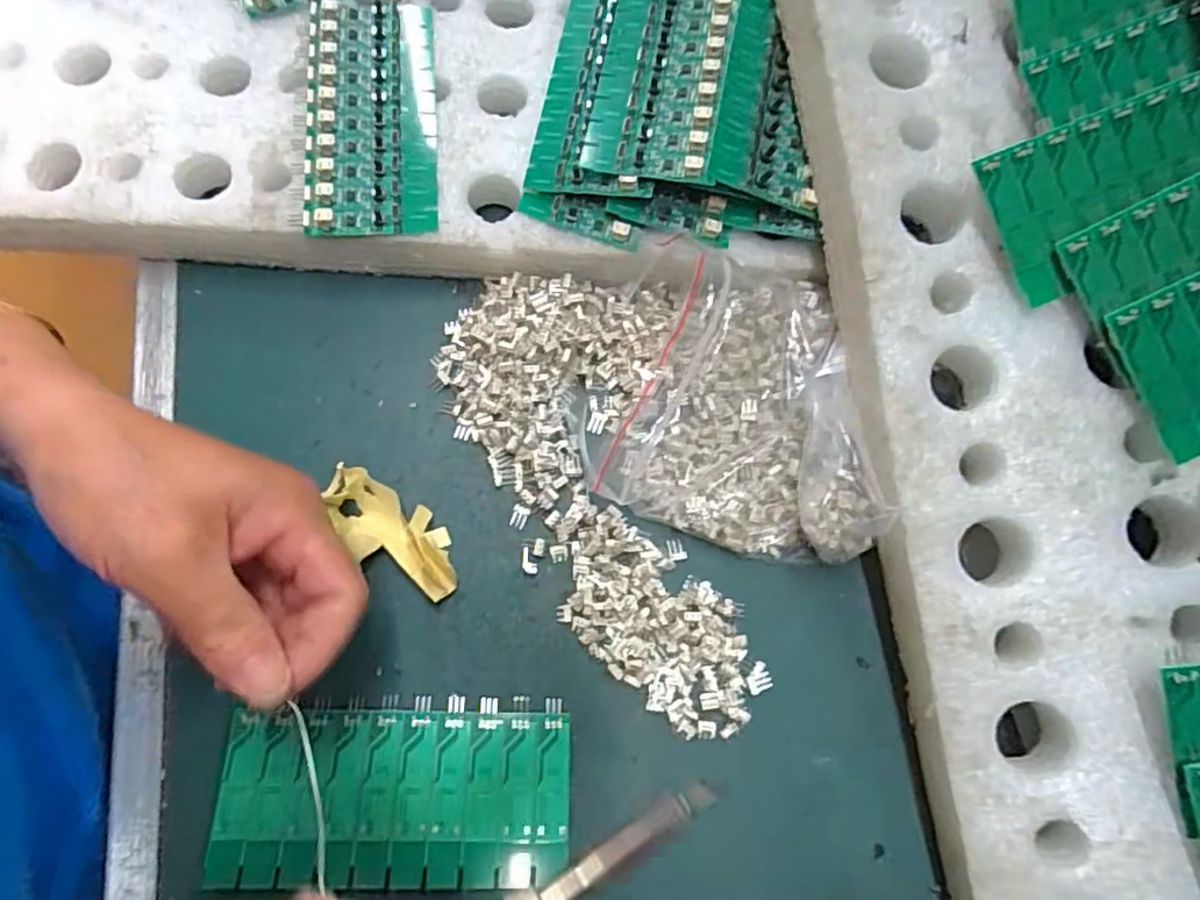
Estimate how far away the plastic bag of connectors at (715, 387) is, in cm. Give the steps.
Opposite edges: (725, 254), (725, 548)
True span ≈ 13.7 cm
Span in the image = 548 - 254 = 294 px
Focal length ≈ 670 px
Distance = focal length × true span / span in the image = 670 × 13.7 / 294 = 31.2 cm
